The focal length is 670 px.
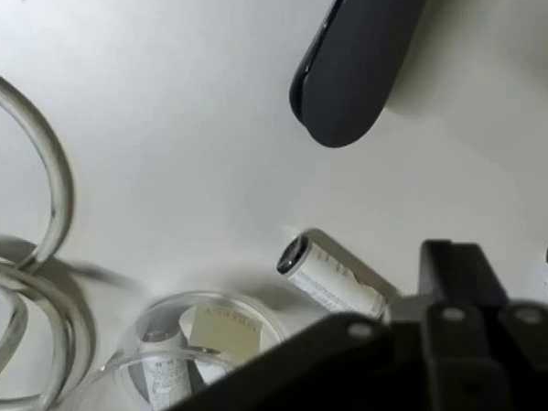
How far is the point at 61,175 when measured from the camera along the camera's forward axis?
36.2 centimetres

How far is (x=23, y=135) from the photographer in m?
0.357

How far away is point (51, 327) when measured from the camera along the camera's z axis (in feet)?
1.265

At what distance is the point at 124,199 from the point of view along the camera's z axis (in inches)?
14.51

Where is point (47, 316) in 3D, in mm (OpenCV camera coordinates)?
(-123, 61, 380)

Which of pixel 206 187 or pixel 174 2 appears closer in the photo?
pixel 174 2

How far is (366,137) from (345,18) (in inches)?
3.40

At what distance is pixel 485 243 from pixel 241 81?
0.161m

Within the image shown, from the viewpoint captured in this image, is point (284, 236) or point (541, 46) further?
point (284, 236)

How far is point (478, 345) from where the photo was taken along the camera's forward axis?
0.114 m

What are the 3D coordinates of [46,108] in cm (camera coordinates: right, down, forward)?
(-11.4, -4.9, 35.1)

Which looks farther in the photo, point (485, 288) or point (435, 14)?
point (435, 14)

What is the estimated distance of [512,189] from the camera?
35.6 centimetres

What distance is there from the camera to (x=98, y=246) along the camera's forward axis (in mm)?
381

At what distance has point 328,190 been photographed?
0.361 meters

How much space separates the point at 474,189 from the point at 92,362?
9.67 inches

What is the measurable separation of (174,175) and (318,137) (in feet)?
0.333

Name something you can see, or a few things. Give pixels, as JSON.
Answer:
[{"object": "pale cable", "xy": [62, 189]}]
